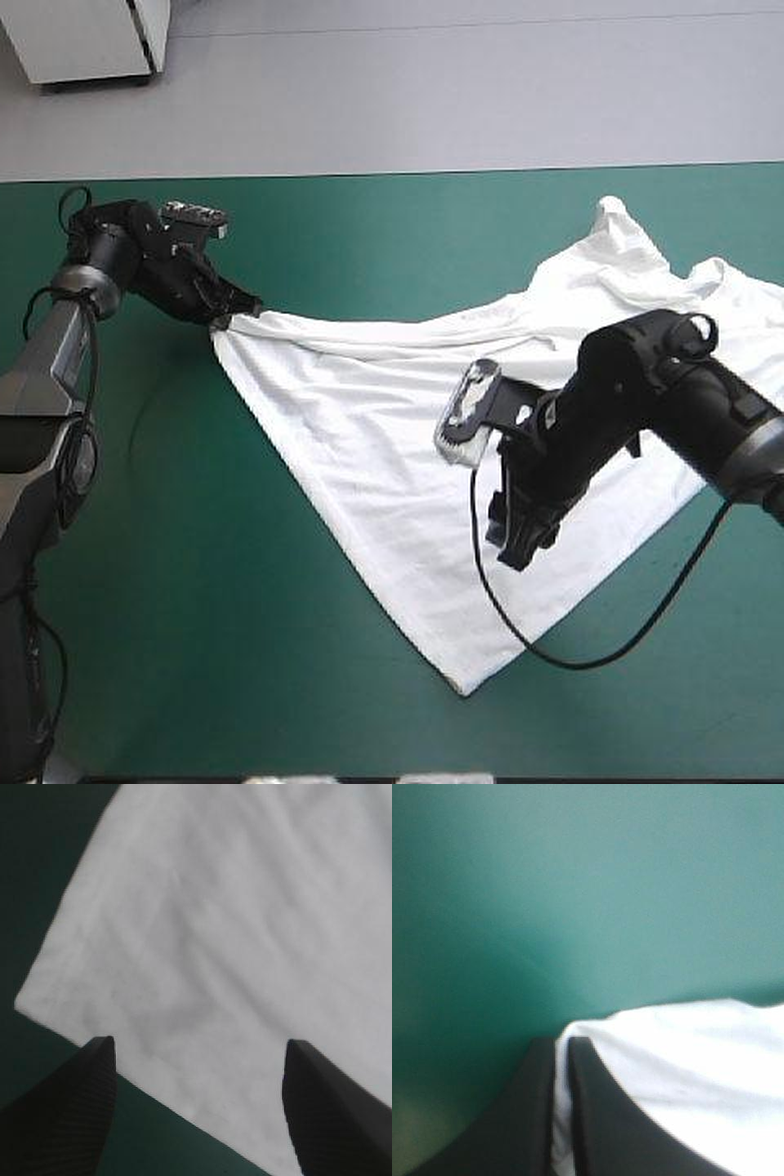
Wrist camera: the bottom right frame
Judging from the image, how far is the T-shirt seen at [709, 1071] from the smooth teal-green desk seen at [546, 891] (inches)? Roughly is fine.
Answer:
3 inches
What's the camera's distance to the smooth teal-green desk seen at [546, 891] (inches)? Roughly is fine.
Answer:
4 inches
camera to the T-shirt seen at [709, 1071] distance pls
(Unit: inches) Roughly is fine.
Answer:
5 inches
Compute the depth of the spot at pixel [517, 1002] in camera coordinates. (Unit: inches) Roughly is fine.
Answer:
4 inches
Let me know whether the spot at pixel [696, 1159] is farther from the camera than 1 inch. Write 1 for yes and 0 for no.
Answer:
1
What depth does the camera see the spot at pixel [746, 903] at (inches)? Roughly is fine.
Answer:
5 inches
